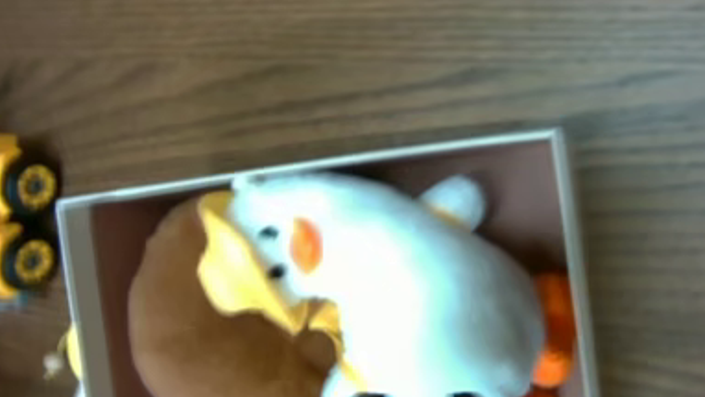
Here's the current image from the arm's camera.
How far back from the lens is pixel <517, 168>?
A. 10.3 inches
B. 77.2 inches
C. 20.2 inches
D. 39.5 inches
A
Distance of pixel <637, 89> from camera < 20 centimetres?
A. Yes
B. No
B
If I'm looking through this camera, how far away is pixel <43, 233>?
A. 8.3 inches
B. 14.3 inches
B
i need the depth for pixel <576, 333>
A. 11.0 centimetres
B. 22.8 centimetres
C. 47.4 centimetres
B
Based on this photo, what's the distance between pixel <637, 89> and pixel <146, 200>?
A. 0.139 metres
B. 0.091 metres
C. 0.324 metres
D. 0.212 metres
D
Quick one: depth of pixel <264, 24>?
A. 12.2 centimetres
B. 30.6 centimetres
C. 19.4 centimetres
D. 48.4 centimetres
B
